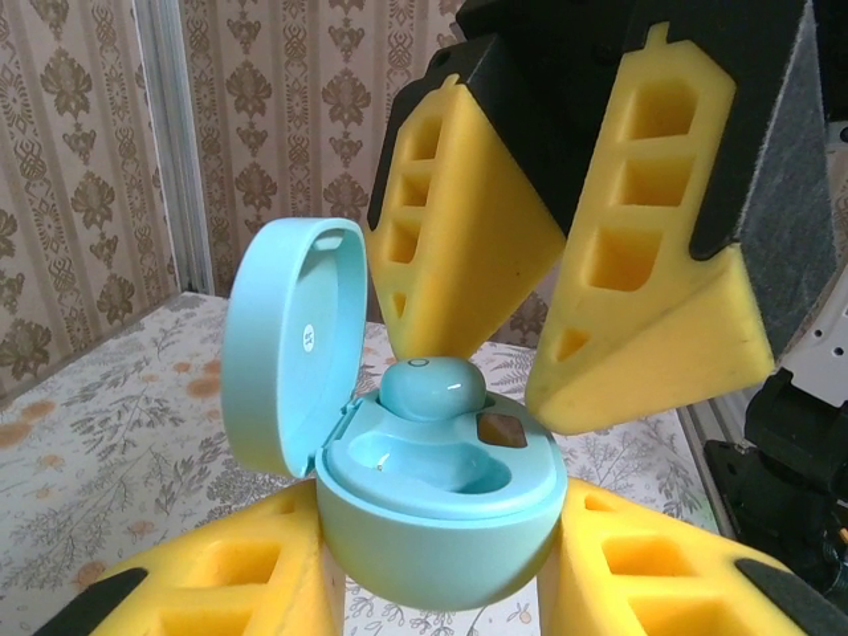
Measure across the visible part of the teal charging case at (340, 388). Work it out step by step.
Real size ≈ 5.7 cm
Edge pixels: (237, 277), (522, 585)
Size in pixels = sqrt((522 - 237)^2 + (585 - 277)^2) = 420 px
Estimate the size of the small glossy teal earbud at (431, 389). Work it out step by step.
Real size ≈ 2.1 cm
Edge pixels: (379, 389), (485, 389)
Size in pixels = 485 - 379 = 106 px
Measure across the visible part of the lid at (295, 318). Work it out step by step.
Real size ≈ 3.6 cm
Edge pixels: (280, 473), (305, 219)
Size in pixels = sqrt((305 - 280)^2 + (473 - 219)^2) = 255 px
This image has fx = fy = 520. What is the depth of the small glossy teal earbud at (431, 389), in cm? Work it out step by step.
Depth = focal length * real size / size in pixels = 520 * 2.1 / 106 = 10.3 cm
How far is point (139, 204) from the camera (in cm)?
72.3
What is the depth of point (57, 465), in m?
0.460
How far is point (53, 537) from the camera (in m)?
0.396
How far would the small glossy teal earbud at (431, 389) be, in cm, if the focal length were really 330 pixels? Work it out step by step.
Depth = focal length * real size / size in pixels = 330 * 2.1 / 106 = 6.5 cm
